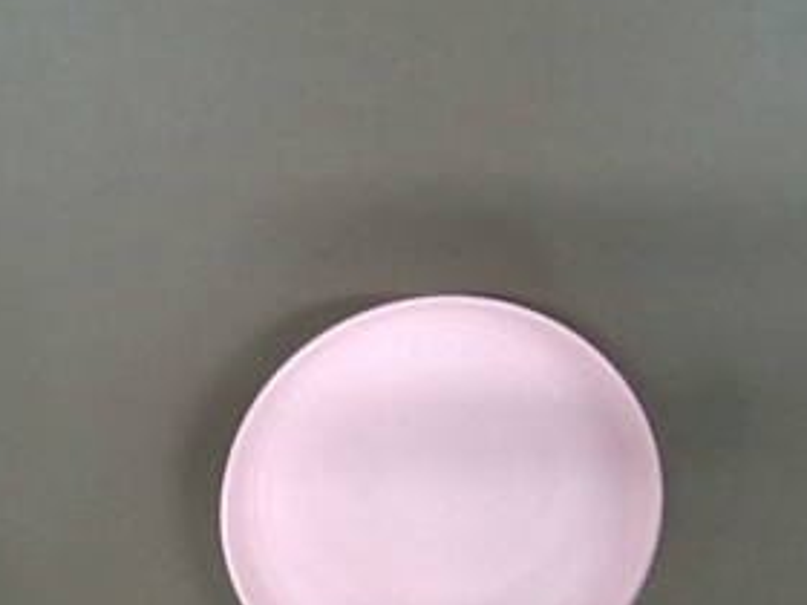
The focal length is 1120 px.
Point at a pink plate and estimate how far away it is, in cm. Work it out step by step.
Position in the image: (445, 471)
Edges: (223, 505), (661, 505)
Size in pixels = 661 - 223 = 438 px
True size ~ 19.7 cm
Distance = focal length * true size / size in pixels = 1120 * 19.7 / 438 = 50.4 cm
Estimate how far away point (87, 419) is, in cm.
50.1
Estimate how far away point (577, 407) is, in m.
0.509
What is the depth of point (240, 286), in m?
0.498
